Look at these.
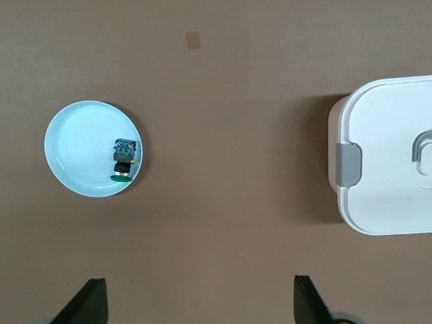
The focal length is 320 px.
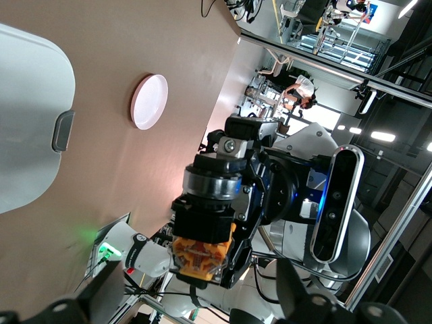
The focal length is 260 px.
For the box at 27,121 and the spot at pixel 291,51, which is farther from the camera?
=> The spot at pixel 291,51.
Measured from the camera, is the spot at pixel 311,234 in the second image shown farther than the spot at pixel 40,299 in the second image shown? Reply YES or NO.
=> NO.
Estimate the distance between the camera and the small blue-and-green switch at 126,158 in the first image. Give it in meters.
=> Around 0.591 m.
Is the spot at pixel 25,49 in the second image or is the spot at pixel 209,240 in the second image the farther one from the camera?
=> The spot at pixel 25,49 in the second image.
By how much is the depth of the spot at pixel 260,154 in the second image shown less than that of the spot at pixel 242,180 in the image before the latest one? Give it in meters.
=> 0.383 m.
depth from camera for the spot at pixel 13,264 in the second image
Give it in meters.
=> Around 0.633 m.
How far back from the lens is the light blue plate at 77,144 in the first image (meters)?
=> Around 0.616 m.
